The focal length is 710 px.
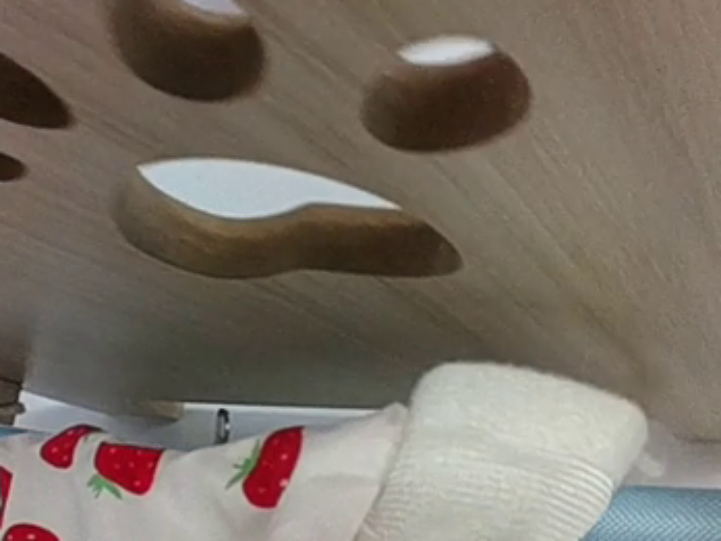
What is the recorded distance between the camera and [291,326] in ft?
0.481

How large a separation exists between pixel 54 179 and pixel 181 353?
101mm

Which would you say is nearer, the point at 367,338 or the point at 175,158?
the point at 175,158

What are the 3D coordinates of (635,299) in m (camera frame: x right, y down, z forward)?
(0.043, 0.004, 0.104)

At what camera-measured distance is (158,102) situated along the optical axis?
0.229ft

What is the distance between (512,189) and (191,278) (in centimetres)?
6.8

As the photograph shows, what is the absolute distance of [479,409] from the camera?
99 millimetres

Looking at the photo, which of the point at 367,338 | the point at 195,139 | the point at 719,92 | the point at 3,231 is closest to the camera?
the point at 719,92

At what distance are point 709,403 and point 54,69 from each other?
0.161 m

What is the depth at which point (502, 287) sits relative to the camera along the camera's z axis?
0.355 feet

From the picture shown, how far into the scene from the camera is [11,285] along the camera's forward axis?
0.147 metres

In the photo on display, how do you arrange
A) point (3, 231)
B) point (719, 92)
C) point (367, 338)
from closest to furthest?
1. point (719, 92)
2. point (3, 231)
3. point (367, 338)

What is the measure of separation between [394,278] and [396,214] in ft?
0.034

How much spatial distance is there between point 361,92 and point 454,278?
4.9 cm

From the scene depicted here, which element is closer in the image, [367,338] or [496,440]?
[496,440]

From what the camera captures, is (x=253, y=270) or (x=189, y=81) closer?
(x=189, y=81)

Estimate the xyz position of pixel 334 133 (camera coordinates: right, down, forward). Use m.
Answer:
(-0.003, -0.014, 0.072)

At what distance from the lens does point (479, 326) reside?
128mm

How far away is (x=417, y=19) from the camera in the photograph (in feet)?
0.177

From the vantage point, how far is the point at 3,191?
0.097 metres

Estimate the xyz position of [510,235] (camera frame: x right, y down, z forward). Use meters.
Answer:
(0.019, -0.005, 0.090)

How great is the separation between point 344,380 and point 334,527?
9.7 cm

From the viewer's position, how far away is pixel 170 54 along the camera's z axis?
6.4cm
